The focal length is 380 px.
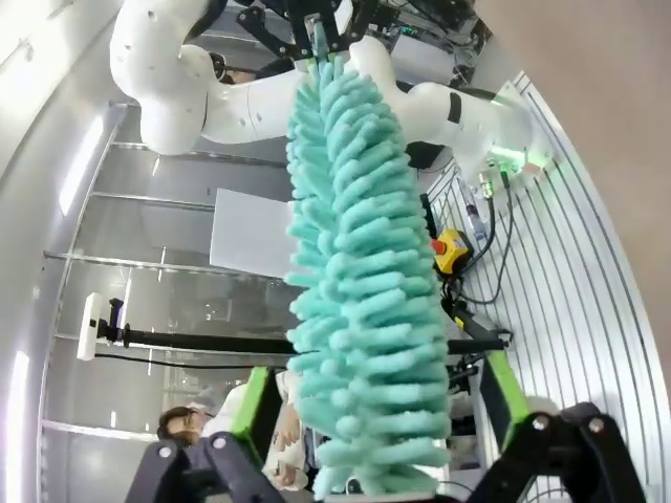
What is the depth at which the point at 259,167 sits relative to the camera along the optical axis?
345.5 cm

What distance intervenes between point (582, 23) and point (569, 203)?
1.011 ft

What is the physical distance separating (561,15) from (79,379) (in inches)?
113.58

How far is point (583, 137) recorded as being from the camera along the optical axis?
0.40m

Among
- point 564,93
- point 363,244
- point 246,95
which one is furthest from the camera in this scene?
point 246,95

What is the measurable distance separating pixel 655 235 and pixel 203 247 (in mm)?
2956

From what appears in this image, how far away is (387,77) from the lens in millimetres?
573

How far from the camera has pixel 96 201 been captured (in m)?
2.59

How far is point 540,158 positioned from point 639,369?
1.363ft

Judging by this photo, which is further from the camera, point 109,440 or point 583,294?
point 109,440

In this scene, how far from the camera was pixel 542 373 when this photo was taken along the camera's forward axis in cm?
58.1

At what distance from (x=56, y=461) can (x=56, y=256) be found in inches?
57.58

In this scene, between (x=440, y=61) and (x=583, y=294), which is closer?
(x=583, y=294)

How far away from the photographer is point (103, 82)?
2.56m

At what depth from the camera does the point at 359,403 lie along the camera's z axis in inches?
5.79

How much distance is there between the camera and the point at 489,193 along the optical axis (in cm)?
69.1

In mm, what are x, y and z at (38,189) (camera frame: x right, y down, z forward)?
(-1992, -463, 1927)

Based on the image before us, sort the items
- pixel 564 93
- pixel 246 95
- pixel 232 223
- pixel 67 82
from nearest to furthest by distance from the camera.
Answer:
pixel 564 93
pixel 246 95
pixel 232 223
pixel 67 82

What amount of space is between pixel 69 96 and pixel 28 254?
1.16 meters

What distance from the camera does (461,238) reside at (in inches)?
32.85

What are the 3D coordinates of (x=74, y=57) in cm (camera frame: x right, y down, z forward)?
(-178.7, -137.6, 186.1)

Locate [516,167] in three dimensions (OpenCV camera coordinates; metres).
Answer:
(0.347, -0.176, 0.657)
